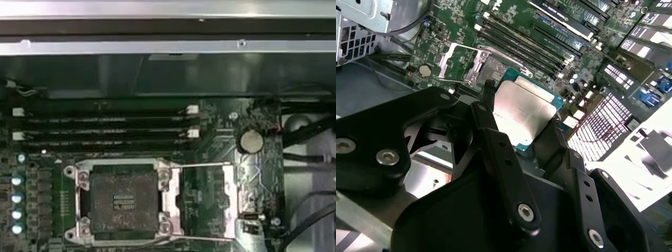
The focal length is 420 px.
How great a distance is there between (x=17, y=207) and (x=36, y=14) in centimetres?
18.1

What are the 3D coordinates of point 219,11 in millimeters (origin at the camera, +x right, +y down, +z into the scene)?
(47, -106, 423)

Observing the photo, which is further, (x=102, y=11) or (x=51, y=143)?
(x=102, y=11)

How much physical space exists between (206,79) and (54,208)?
0.167 m

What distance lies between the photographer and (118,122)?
0.370m

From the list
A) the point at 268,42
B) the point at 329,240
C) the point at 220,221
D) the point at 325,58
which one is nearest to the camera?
the point at 268,42

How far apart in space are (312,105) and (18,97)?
0.878ft

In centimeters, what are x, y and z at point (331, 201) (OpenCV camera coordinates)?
(15.0, 7.1, 40.4)

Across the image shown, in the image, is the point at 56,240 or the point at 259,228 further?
the point at 259,228

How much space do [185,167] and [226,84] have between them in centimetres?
8.5

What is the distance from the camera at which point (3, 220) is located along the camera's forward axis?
34.4 centimetres

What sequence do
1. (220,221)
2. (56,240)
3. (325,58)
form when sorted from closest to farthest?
(325,58), (56,240), (220,221)

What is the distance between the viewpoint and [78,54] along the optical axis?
0.225 metres

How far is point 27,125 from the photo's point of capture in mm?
351

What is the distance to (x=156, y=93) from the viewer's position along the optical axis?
370 millimetres

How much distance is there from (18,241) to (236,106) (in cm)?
22.6

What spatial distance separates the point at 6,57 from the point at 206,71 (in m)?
0.126

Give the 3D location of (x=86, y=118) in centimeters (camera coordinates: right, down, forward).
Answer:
(-7.1, -0.6, 36.7)

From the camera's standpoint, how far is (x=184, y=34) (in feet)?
0.767

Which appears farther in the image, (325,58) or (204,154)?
(204,154)

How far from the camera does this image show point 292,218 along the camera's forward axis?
1.299ft

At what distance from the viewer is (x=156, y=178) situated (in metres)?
0.367

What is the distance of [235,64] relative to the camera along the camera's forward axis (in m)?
0.266
